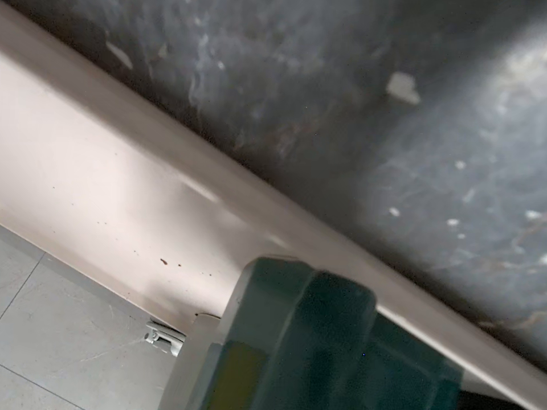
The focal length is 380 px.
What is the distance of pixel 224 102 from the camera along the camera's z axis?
0.281 feet

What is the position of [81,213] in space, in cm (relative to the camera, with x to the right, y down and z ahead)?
(-10.9, 0.5, 20.5)

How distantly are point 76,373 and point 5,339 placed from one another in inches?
5.50

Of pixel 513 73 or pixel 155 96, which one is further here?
pixel 155 96

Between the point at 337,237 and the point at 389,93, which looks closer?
the point at 389,93

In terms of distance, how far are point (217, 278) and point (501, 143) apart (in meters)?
0.144

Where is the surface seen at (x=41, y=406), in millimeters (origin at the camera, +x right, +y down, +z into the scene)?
(-420, 342, 621)

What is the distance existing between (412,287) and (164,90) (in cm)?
7.8

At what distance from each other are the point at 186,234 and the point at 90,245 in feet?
0.471

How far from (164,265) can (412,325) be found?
0.508 feet

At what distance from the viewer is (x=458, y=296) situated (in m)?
0.108

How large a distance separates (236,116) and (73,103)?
3.6cm

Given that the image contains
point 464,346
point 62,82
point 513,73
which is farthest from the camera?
point 464,346

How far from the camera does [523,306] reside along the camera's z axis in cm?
10.0

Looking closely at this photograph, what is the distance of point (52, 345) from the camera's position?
0.657 metres

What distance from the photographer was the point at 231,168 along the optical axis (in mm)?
92

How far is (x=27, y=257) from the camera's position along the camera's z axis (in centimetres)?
68.4

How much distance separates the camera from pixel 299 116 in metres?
0.080

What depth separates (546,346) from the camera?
4.33 inches

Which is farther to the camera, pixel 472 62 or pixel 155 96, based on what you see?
pixel 155 96

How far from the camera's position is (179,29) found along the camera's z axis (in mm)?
75

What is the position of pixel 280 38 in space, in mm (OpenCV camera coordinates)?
(0, -26, 68)

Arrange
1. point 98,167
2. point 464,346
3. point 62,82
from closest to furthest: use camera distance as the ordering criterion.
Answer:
point 62,82 < point 464,346 < point 98,167
